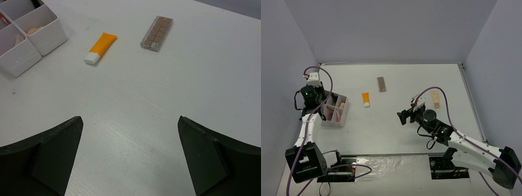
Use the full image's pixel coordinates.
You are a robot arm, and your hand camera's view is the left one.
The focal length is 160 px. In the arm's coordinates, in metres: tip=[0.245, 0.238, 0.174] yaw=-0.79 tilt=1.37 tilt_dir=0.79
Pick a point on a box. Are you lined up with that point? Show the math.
Box: pixel (45, 41)
Spot straight below the gripper: (137, 154)
Gap right in the image: about -0.234 m
Gap up in the image: about 0.281 m
Image right, in the arm's axes = (cos(yaw), sin(yaw)) = (cos(-0.79), sin(-0.79)) = (0.704, -0.710)
Image up, in the arm's axes = (-sin(yaw), cos(yaw)) = (0.710, 0.704)
Move = gap right * image right + gap up * image up = -0.234 * (0.704, -0.710) + 0.281 * (0.710, 0.704) = (0.035, 0.364) m
Target = tip + move = (0.245, 0.238) + (0.035, 0.364) = (0.280, 0.602) m
Distance to move = sqrt(0.035^2 + 0.364^2) = 0.366 m
Lined up (within 0.02 m)? 0.366 >= 0.02, so no
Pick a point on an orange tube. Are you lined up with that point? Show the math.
Orange tube: pixel (100, 47)
Spot straight below the gripper: (137, 154)
Gap right in the image: about -0.088 m
Gap up in the image: about 0.265 m
Image right, in the arm's axes = (cos(yaw), sin(yaw)) = (cos(-0.79), sin(-0.79)) = (0.704, -0.710)
Image up, in the arm's axes = (-sin(yaw), cos(yaw)) = (0.710, 0.704)
Move = gap right * image right + gap up * image up = -0.088 * (0.704, -0.710) + 0.265 * (0.710, 0.704) = (0.126, 0.249) m
Target = tip + move = (0.245, 0.238) + (0.126, 0.249) = (0.371, 0.487) m
Distance to move = sqrt(0.126^2 + 0.249^2) = 0.279 m
Lined up (within 0.02 m)? 0.279 >= 0.02, so no
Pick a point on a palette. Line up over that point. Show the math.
Palette: pixel (157, 32)
Spot straight below the gripper: (137, 154)
Gap right in the image: about 0.064 m
Gap up in the image: about 0.318 m
Image right, in the arm's axes = (cos(yaw), sin(yaw)) = (cos(-0.79), sin(-0.79)) = (0.704, -0.710)
Image up, in the arm's axes = (-sin(yaw), cos(yaw)) = (0.710, 0.704)
Move = gap right * image right + gap up * image up = 0.064 * (0.704, -0.710) + 0.318 * (0.710, 0.704) = (0.271, 0.178) m
Target = tip + move = (0.245, 0.238) + (0.271, 0.178) = (0.516, 0.416) m
Distance to move = sqrt(0.271^2 + 0.178^2) = 0.324 m
Already lined up (within 0.02 m)? 0.324 >= 0.02, so no
